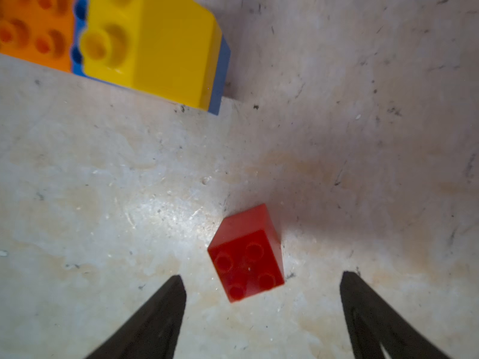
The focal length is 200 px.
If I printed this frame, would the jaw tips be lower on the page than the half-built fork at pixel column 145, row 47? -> Yes.
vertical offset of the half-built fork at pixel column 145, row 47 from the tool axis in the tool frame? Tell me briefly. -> About 93 millimeters up.
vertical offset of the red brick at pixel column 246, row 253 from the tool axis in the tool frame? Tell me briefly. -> About 11 millimeters up.
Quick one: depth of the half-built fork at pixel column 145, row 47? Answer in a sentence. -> It's 64 millimeters away.
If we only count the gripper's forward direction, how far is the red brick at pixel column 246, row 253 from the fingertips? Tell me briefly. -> Estimated 11 millimeters.
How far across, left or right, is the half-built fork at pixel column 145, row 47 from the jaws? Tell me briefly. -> Something like 37 millimeters to the left.
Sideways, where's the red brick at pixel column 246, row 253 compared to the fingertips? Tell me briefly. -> 8 millimeters to the left or so.
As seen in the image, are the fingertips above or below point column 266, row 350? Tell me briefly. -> The fingertips appear above point column 266, row 350 in the image.
